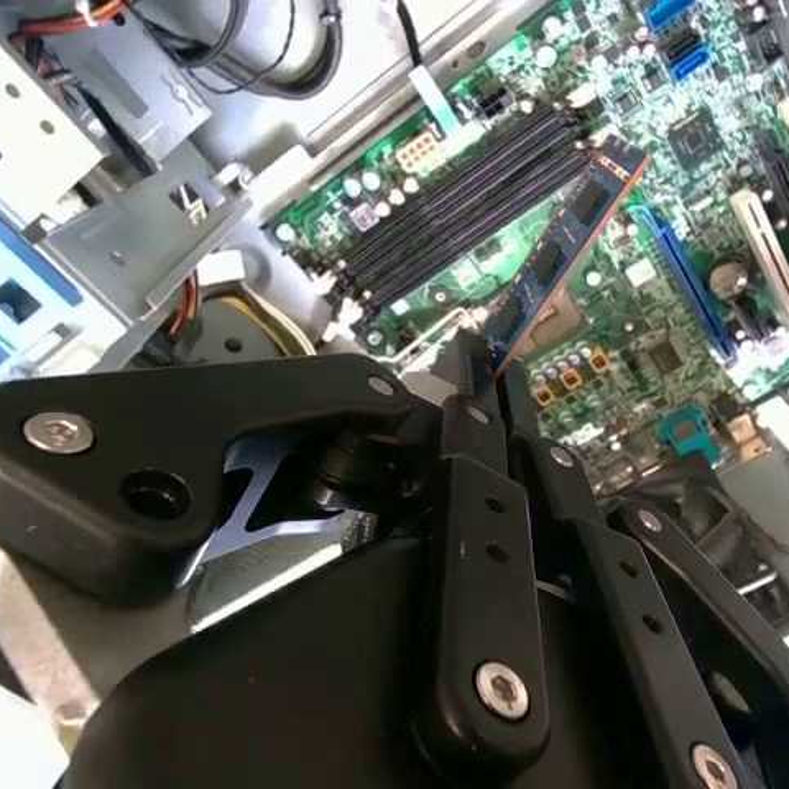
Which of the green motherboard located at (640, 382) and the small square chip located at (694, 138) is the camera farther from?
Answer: the green motherboard
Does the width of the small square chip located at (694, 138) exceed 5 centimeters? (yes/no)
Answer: no
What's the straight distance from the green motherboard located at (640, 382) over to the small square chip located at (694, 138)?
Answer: approx. 13.5 centimeters
